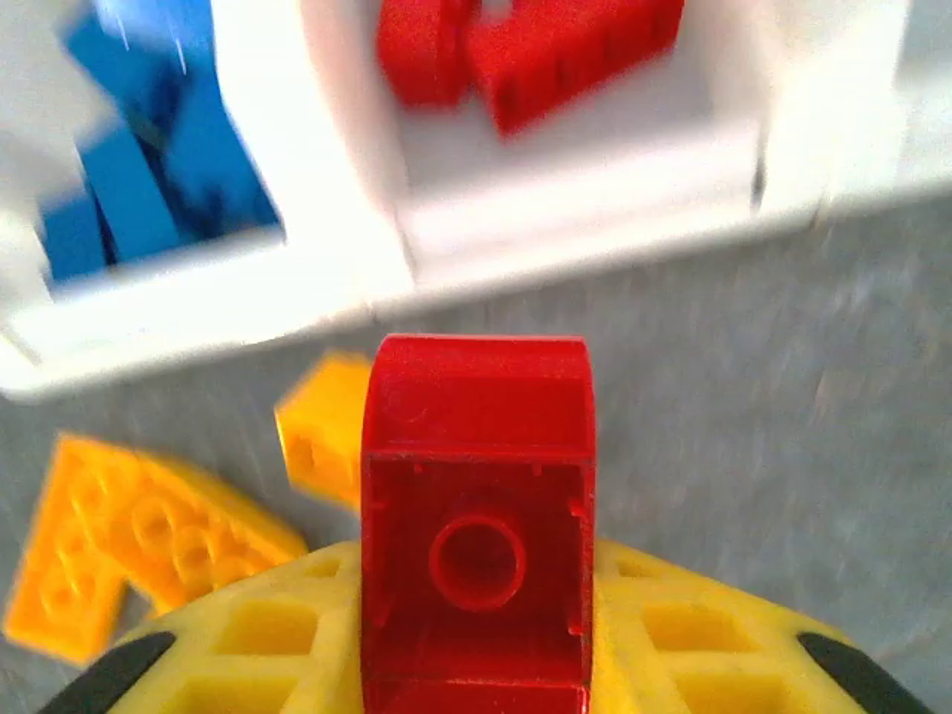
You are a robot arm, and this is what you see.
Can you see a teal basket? no
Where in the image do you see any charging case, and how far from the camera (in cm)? This photo doesn't show any charging case.
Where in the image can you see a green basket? No green basket in view, so I can't say.
How far is the red brick at column 481, row 522 from the end of the gripper fingers (cm)? No need to be exact. Answer in a sentence. It's 2 centimeters.
